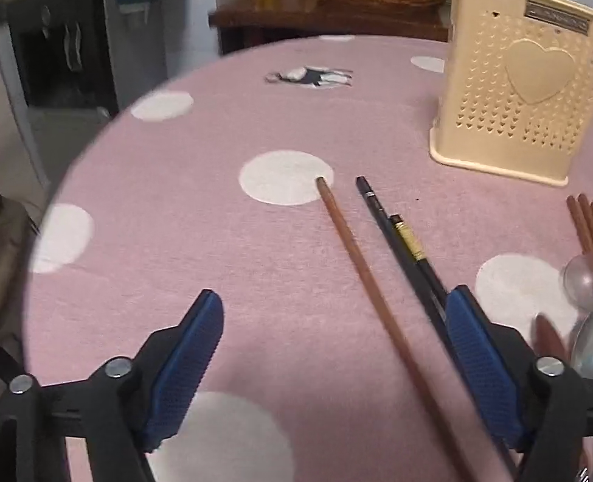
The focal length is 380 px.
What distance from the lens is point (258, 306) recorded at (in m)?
0.200

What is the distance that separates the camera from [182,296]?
8.05 inches

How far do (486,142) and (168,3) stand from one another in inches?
35.38

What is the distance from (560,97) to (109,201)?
1.170 ft

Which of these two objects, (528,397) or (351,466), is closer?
(528,397)

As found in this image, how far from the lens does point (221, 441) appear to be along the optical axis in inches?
5.82

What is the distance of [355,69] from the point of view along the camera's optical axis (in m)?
0.444

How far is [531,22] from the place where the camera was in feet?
0.608

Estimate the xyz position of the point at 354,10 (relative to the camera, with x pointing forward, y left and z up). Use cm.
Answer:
(73.2, -12.4, 52.7)

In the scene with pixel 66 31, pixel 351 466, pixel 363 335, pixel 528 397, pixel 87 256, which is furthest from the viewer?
pixel 66 31

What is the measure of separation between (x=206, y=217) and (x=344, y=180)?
10.5 centimetres

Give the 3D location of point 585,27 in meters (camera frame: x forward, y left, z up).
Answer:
(0.168, -0.199, 0.143)

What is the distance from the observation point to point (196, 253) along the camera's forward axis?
8.92 inches

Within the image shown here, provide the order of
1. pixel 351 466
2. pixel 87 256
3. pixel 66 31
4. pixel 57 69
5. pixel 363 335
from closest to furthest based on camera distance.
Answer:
pixel 351 466, pixel 363 335, pixel 87 256, pixel 66 31, pixel 57 69

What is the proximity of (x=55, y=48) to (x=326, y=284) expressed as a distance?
863mm

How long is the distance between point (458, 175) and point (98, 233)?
0.280 metres

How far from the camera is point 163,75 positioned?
92.1 cm

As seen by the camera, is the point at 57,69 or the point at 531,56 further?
the point at 57,69

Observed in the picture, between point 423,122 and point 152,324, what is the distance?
30.2 cm

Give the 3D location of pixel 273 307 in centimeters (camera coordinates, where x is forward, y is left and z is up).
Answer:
(20.0, 1.3, -3.6)

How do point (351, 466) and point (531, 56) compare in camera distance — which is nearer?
point (351, 466)

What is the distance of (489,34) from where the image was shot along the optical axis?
204mm

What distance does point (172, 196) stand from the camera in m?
0.265
